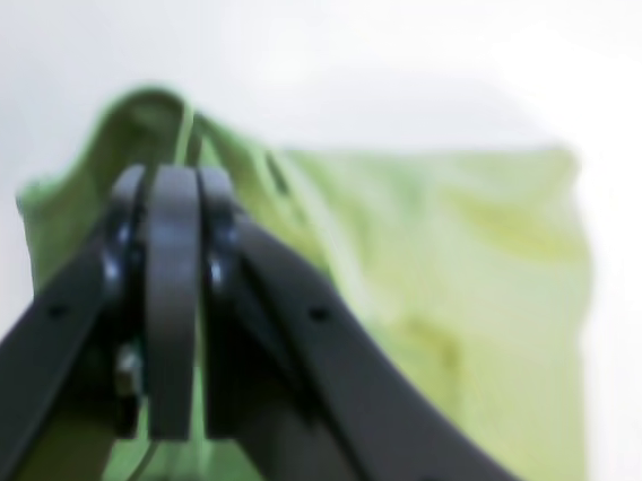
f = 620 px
the shirt located at [421, 290] depth value	0.24 m.
camera range to pixel [295, 58]	0.27 m.
pixel [374, 101] ↔ the shirt located at [421, 290] distance	0.08 m.
